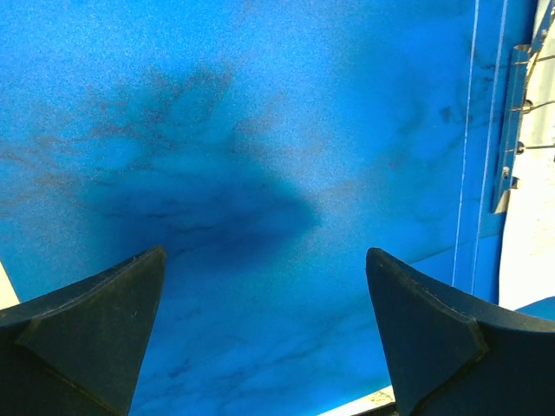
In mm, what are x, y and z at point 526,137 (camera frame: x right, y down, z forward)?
(150, -46, 205)

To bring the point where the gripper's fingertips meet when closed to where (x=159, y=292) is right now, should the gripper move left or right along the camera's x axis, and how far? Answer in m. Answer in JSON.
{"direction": "left", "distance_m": 0.044}

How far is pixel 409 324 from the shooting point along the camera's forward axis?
0.330ft

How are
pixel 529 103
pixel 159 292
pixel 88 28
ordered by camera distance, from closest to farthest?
pixel 88 28
pixel 159 292
pixel 529 103

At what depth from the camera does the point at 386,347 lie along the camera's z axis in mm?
123

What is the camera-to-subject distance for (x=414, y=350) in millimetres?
97

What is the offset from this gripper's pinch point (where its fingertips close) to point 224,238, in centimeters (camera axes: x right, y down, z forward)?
(-2.0, -0.6, 1.4)

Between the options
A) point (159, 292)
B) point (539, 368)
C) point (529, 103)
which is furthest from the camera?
point (529, 103)

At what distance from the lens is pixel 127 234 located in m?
0.147

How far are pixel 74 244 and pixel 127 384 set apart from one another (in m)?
0.064

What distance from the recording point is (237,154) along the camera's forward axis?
15.3 cm

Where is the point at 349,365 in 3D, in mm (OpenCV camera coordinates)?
(46, 101, 222)

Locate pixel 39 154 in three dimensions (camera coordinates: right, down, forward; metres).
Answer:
(-0.091, -0.022, 0.127)

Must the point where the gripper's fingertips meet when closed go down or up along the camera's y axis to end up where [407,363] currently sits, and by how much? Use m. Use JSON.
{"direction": "down", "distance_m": 0.027}

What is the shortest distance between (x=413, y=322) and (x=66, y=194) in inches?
5.31

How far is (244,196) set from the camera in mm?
160

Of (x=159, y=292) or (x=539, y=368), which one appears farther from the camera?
(x=159, y=292)

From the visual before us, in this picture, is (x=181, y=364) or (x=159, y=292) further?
(x=181, y=364)

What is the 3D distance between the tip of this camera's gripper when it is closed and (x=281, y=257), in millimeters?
30

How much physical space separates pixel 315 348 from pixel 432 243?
0.097m

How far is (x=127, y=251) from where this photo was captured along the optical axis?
5.90 inches

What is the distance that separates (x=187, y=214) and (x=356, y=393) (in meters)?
0.176

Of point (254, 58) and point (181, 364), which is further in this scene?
point (181, 364)

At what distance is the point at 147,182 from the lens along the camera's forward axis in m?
0.144

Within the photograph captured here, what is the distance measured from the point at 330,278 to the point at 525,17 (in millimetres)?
177

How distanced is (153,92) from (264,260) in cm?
9.3

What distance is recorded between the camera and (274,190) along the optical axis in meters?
0.164
